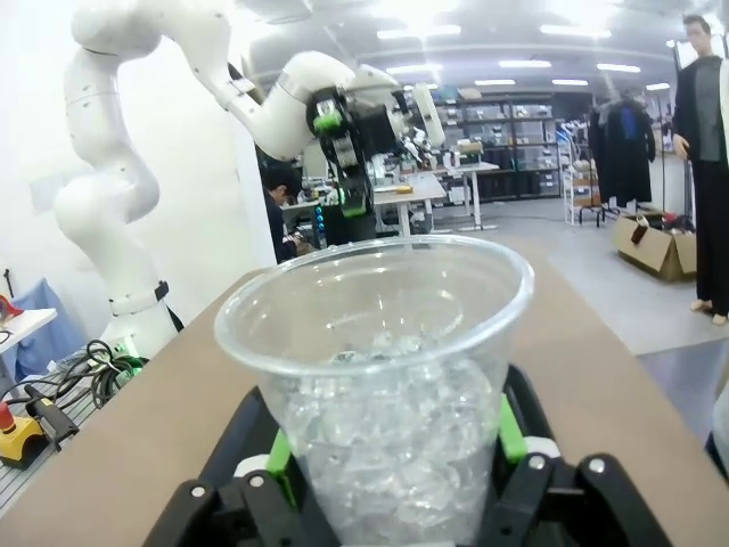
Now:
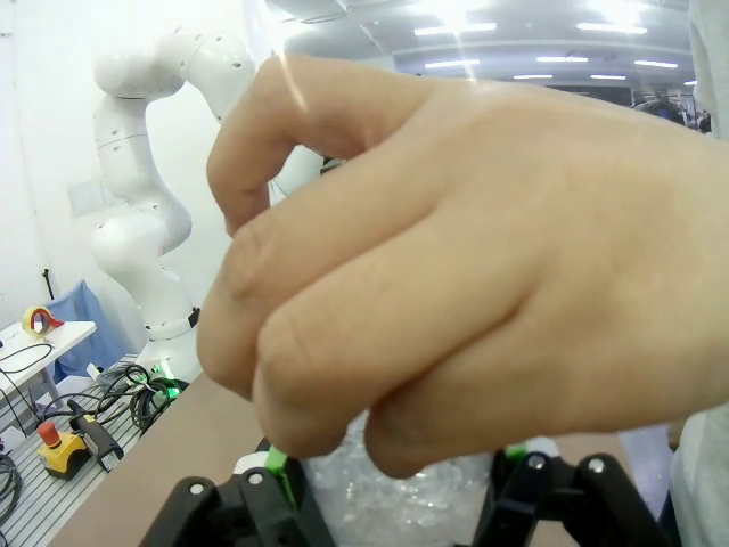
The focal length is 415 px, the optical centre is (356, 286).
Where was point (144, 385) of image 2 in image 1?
[106, 364]
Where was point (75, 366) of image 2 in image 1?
[36, 368]
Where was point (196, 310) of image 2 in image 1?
[163, 283]
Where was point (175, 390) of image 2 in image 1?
[140, 368]
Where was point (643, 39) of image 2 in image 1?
[606, 42]
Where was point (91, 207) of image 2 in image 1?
[53, 203]
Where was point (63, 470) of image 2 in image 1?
[17, 457]
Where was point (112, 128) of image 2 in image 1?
[83, 83]
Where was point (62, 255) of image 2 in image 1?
[22, 254]
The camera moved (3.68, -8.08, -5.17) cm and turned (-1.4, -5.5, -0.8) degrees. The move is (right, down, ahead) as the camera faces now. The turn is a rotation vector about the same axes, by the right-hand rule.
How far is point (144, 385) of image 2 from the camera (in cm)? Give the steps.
Same point in image 1: (106, 364)
Lens distortion: too large to triangulate
Depth ≈ 74.7 cm
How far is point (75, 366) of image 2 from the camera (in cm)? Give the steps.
Same point in image 1: (36, 368)
Lens distortion: too large to triangulate
Depth ≈ 191.1 cm
